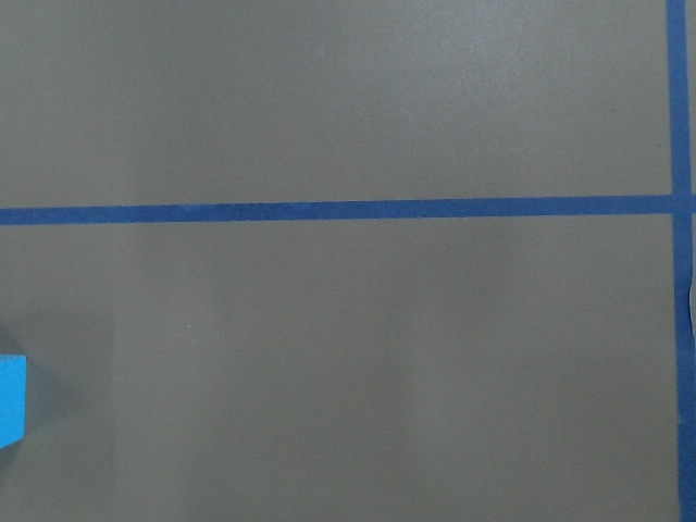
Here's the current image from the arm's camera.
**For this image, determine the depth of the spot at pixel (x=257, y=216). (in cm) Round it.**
29 centimeters.

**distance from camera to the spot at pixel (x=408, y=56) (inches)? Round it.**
11 inches.

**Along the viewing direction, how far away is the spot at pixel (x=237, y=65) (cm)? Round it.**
29 centimeters.

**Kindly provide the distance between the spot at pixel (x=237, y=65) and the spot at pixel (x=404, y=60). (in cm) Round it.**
10 centimeters.

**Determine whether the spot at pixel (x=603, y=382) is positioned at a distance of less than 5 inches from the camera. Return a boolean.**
False

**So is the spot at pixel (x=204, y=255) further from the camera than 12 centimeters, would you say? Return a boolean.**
True

